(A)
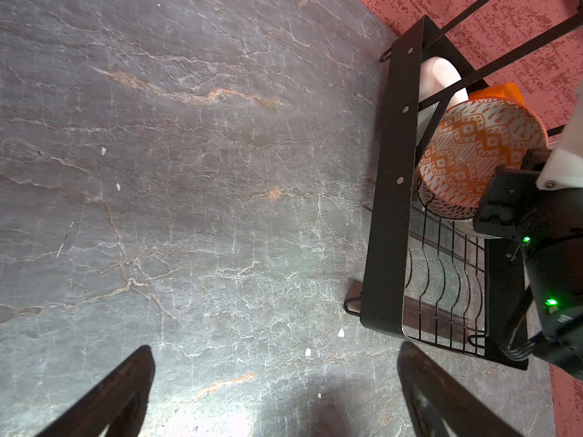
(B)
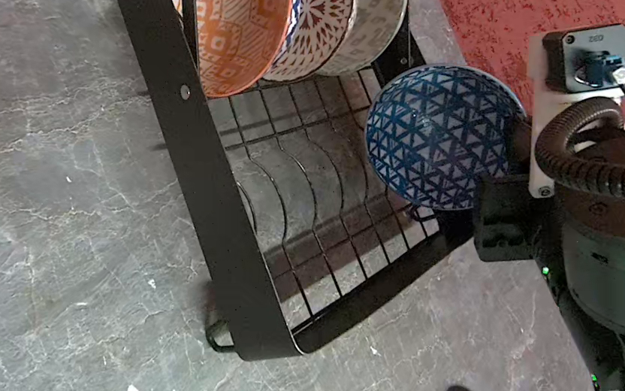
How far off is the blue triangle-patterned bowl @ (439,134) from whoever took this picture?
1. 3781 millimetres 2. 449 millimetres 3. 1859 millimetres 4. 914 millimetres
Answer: 2
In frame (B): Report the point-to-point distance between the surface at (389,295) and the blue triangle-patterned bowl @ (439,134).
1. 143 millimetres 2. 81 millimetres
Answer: 1
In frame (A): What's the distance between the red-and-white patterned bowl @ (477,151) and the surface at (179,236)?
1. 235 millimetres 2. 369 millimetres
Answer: 2
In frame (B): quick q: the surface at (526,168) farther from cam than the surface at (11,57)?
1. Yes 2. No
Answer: 1
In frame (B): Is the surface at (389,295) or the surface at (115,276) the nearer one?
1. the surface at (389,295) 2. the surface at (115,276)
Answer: 2
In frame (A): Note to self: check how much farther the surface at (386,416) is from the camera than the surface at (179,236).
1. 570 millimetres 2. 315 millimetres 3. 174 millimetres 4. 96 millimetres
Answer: 4
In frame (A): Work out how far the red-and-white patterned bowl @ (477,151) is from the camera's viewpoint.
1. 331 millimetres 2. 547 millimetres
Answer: 1
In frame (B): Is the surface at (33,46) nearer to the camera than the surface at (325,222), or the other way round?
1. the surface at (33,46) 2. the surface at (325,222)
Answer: 1
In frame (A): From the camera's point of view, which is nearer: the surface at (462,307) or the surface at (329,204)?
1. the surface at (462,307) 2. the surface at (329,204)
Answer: 2
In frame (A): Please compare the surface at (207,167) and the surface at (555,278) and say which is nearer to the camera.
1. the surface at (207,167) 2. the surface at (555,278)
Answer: 2
